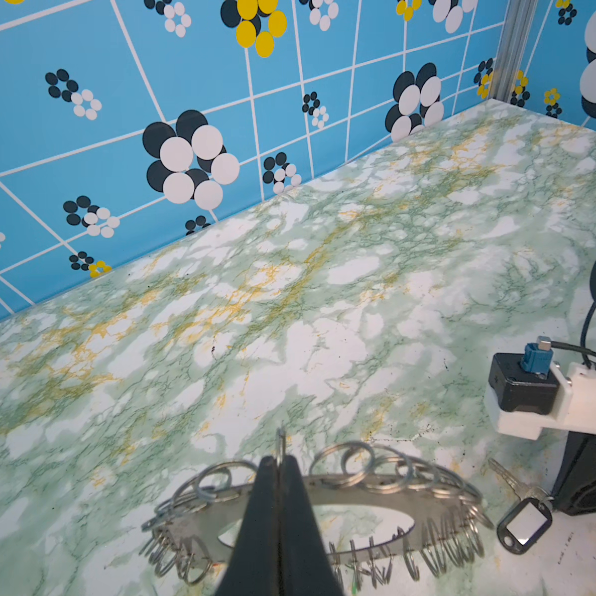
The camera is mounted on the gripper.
The object referred to as the small tag @ <527, 519> is roughly 4.9 centimeters long.
The z-distance from the camera to the small tag @ <527, 519> is 28.2 centimeters.
